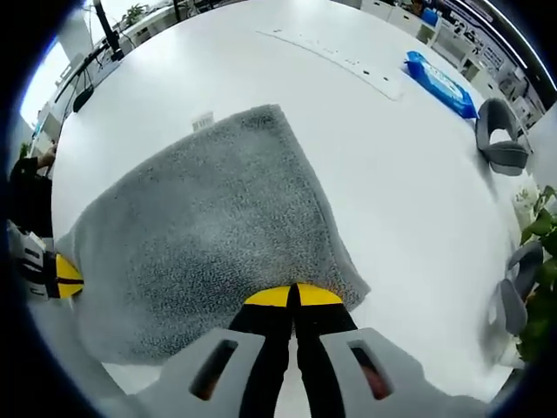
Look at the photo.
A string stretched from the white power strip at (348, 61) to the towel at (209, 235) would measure 11.6 inches.
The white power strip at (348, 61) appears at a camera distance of 8.2 inches.
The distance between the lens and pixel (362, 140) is 6.4 inches.
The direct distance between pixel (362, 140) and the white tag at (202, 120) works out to 6.4 inches.
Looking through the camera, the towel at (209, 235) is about 4.7 inches away.
